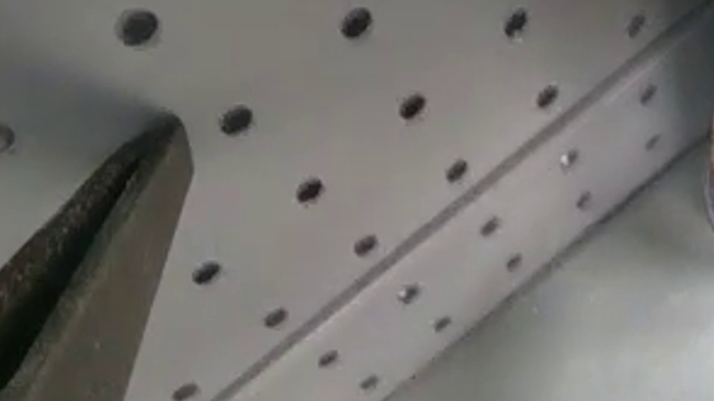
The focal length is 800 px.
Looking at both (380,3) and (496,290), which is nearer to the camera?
(380,3)

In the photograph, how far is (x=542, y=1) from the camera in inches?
5.31

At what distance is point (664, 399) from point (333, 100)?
114 millimetres

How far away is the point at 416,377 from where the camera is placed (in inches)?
8.17

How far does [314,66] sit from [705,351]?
12.5 centimetres

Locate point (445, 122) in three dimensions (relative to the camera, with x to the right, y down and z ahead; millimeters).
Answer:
(16, -14, 143)

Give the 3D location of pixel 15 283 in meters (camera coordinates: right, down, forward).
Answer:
(-0.039, 0.009, 0.094)

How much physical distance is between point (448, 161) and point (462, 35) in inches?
1.13

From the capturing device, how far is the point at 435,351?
201 mm

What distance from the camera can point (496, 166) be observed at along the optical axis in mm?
161

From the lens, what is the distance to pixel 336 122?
0.130 meters

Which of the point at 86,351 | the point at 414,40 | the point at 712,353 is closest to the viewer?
the point at 86,351

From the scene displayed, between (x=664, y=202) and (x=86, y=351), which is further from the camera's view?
(x=664, y=202)

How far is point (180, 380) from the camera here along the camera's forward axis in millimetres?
155

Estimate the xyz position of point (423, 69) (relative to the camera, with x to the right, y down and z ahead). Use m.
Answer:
(0.011, -0.022, 0.132)

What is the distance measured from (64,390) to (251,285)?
59mm

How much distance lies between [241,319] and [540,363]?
84mm

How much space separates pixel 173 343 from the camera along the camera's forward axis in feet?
0.483

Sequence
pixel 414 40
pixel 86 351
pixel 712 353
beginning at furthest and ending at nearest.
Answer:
pixel 712 353, pixel 414 40, pixel 86 351

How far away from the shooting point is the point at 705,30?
0.167m

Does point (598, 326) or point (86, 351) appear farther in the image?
point (598, 326)

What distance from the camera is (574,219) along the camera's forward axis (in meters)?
0.192

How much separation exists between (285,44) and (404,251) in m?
0.063
